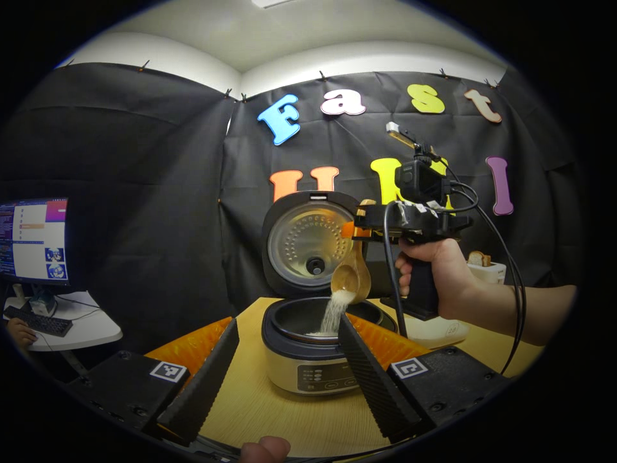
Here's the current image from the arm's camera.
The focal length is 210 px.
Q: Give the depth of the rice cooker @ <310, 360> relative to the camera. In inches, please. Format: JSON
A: {"answer_in": 7.8}
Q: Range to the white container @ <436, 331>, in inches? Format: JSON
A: {"answer_in": 15.5}
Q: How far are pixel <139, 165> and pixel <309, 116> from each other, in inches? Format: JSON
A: {"answer_in": 32.7}
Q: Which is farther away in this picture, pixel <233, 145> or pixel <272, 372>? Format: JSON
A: {"answer": "pixel <233, 145>"}
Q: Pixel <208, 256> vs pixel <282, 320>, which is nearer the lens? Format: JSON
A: {"answer": "pixel <282, 320>"}
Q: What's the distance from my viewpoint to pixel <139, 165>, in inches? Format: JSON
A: {"answer_in": 23.3}
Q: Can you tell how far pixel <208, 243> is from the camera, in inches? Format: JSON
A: {"answer_in": 33.7}
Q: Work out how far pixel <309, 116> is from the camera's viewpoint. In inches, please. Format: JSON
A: {"answer_in": 33.6}
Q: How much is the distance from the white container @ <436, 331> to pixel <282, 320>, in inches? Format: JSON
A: {"answer_in": 15.9}
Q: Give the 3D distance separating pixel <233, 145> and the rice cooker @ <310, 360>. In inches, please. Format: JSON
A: {"answer_in": 43.4}
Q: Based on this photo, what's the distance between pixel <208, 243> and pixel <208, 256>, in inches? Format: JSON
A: {"answer_in": 2.7}
